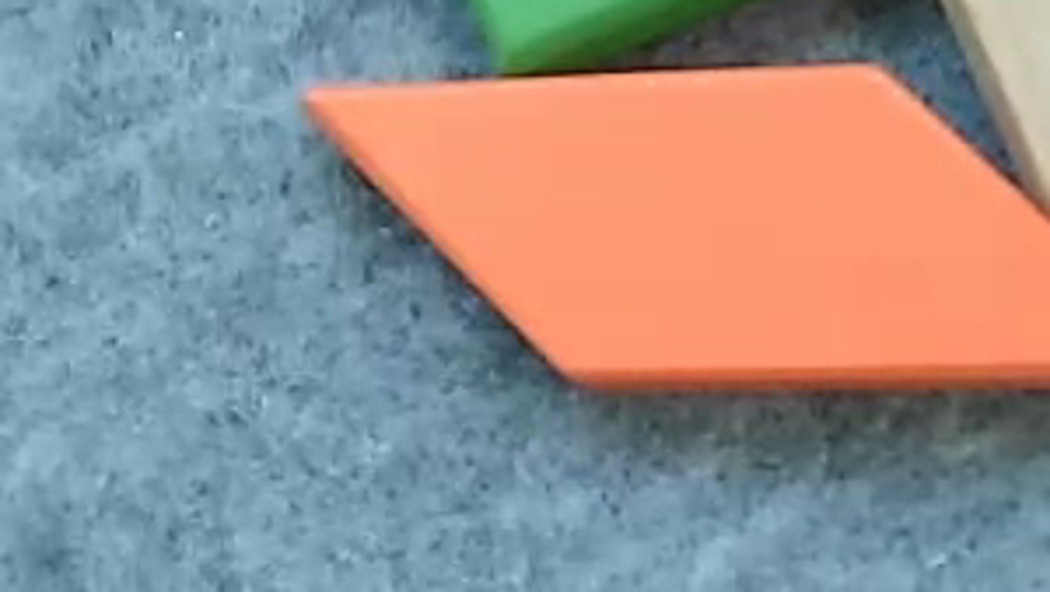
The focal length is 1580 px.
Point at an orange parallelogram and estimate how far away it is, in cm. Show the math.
Location: (775, 225)
Edges: (749, 71), (749, 387)
Apparent size = 387 - 71 = 316 px
Physical size ≈ 2.5 cm
Depth = focal length * physical size / apparent size = 1580 * 2.5 / 316 = 12.5 cm
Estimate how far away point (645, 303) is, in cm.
12.6
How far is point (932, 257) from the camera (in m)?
0.121
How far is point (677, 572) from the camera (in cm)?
13.4
